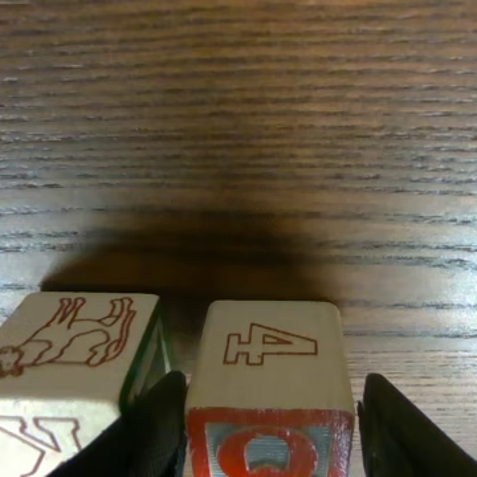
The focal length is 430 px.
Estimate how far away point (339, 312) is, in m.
0.102
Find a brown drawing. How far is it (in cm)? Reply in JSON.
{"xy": [74, 339], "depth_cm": 8.5}
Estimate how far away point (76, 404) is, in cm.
7.4
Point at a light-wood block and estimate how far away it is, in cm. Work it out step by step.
Location: (269, 403)
Opposite edges: (190, 388), (350, 388)
Apparent size = 350 − 190 = 160 px
Physical size ≈ 2.8 cm
Depth = focal length × physical size ÷ apparent size = 430 × 2.8 ÷ 160 = 7.5 cm
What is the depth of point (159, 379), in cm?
9.5
